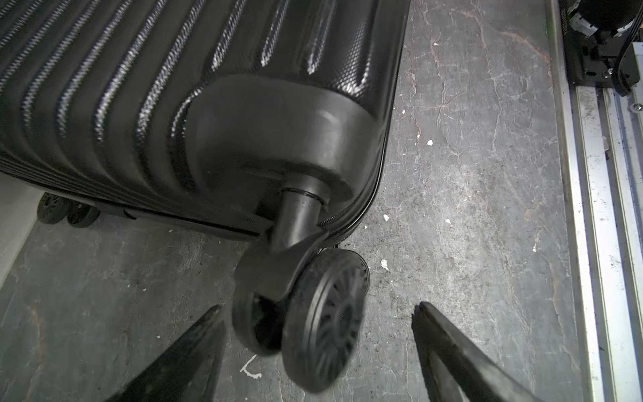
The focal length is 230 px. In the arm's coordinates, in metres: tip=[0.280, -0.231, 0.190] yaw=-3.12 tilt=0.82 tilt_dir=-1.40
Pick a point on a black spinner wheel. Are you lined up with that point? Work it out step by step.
Black spinner wheel: pixel (83, 214)
Spot straight below the gripper: (345, 294)
Gap right in the picture ≈ -0.363 m
Gap up in the picture ≈ 0.100 m
Picture right, in the arm's axes = (cos(yaw), sin(yaw)) = (cos(-3.12), sin(-3.12)) = (-1.000, -0.022)
Picture up, in the arm's axes = (-sin(yaw), cos(yaw)) = (0.022, -1.000)
Move = gap right * picture right + gap up * picture up = -0.363 * (-1.000, -0.022) + 0.100 * (0.022, -1.000) = (0.365, -0.092) m
New position = tip + move = (0.280, -0.231) + (0.365, -0.092) = (0.645, -0.323) m
Distance to move = sqrt(0.365^2 + (-0.092)^2) = 0.376 m
Lined up (within 0.02 m)? 0.376 >= 0.02, so no
